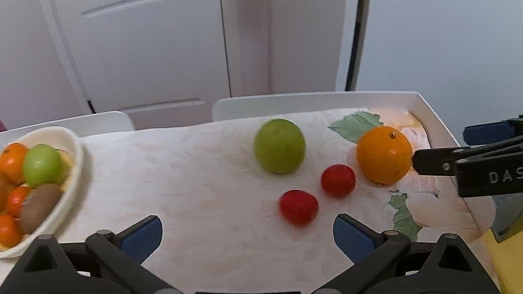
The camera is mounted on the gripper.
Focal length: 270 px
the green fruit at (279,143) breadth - 4.9 cm
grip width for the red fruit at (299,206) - 3.5 cm
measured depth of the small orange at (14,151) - 25.1 cm
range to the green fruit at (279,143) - 24.7 cm
